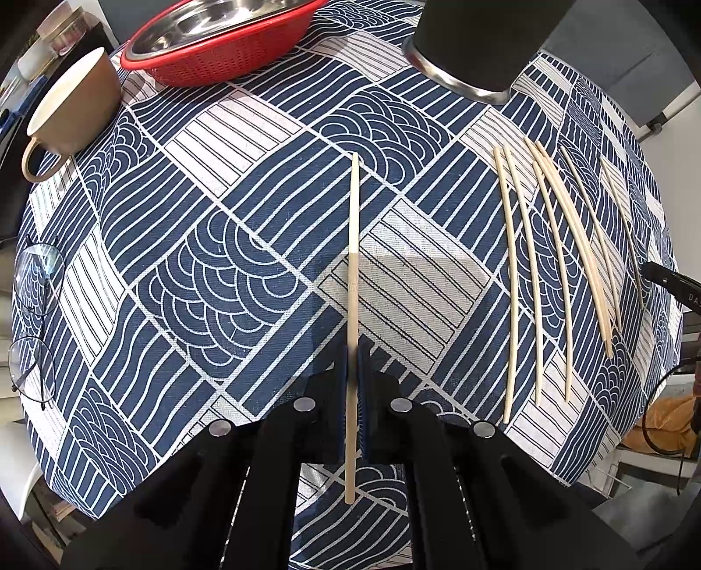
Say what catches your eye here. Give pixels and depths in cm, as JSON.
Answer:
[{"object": "table", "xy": [246, 272], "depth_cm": 13.4}]

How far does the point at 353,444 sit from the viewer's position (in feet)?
0.39

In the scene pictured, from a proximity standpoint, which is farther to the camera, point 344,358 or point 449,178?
point 449,178

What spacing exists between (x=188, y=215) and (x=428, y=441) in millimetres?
160

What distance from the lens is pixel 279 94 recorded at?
6.13 inches

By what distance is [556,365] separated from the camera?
0.14m

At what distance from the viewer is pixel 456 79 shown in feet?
0.55

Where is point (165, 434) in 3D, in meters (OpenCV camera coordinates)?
(-0.106, 0.086, 0.112)

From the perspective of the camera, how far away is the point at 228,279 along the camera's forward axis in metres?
0.13

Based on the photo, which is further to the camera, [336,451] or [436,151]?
[436,151]

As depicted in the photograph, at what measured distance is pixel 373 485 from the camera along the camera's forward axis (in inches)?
4.79

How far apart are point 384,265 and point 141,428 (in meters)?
0.18

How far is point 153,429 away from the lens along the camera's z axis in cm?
11.1

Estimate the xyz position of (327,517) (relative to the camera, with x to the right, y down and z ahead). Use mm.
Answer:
(-12, 133, 113)

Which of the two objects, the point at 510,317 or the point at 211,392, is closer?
the point at 211,392

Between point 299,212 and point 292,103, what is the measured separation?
0.09m

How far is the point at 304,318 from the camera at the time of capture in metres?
0.13

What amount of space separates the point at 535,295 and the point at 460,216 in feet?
0.24
